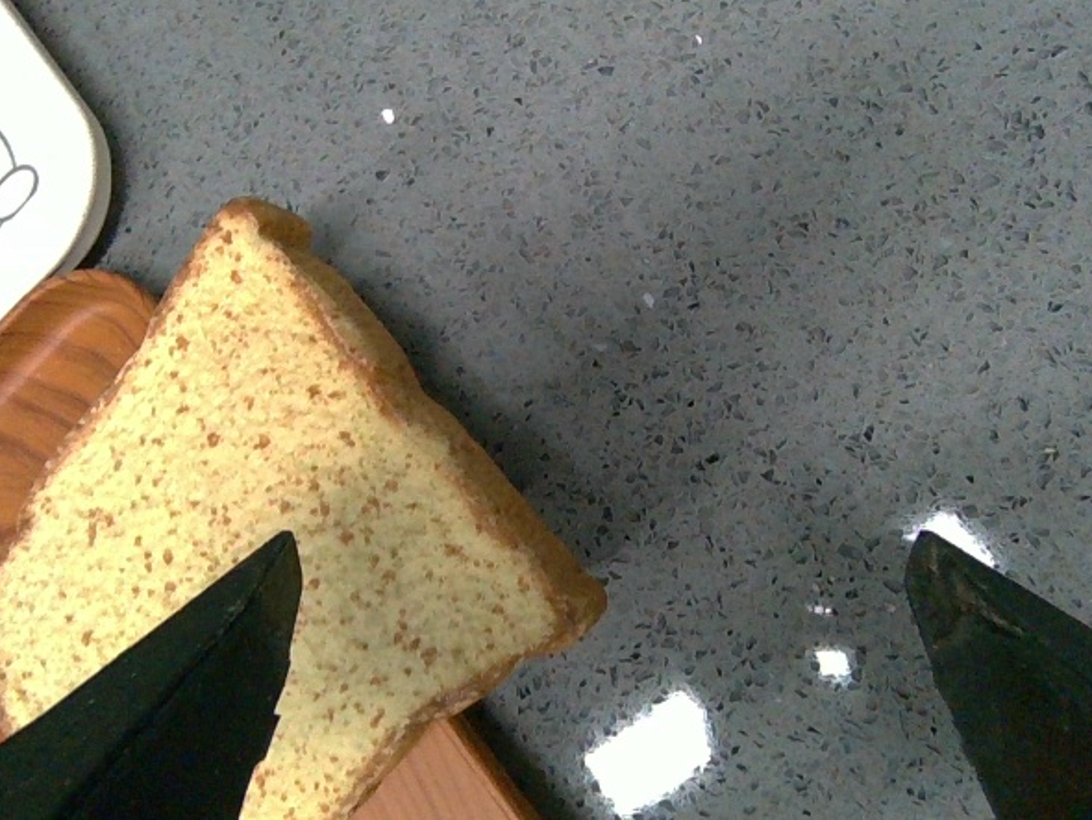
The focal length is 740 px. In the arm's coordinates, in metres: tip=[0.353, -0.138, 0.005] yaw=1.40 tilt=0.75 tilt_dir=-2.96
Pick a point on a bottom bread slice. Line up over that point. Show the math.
Bottom bread slice: at (269, 411)
Spot straight below the gripper: (653, 535)
Offset right in the image ≈ -0.074 m
Offset up in the image ≈ 0.024 m
Image right, in the arm's axes = (cos(yaw), sin(yaw)) = (cos(1.40), sin(1.40)) = (0.170, 0.985)
Image up, in the arm's axes = (-sin(yaw), cos(yaw)) = (-0.985, 0.170)
Move = offset right · image right + offset up · image up = -0.074 · (0.170, 0.985) + 0.024 · (-0.985, 0.170) = (-0.036, -0.069) m
Target = tip + move = (0.353, -0.138) + (-0.036, -0.069) = (0.317, -0.207) m
Length of the move = √((-0.036)² + (-0.069)²) = 0.078 m
Lined up before the move (within 0.02 m)? 0.078 ≥ 0.02, so no
